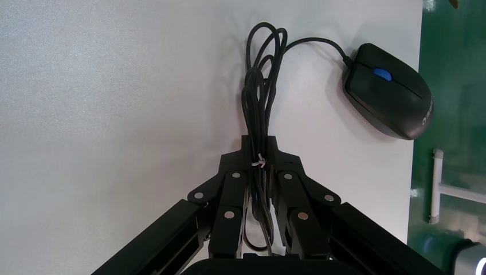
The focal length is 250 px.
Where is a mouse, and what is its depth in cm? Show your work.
Position in the image: (390, 91)
Opposite edges: (369, 121), (408, 64)
Apparent size = sqrt((408 - 369)**2 + (121 - 64)**2) = 69 px
Physical size ~ 6.1 cm
Distance from the camera = focal length * physical size / apparent size = 250 * 6.1 / 69 = 22.1 cm
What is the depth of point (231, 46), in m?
0.173
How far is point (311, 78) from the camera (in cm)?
20.3
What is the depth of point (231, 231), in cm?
8.0
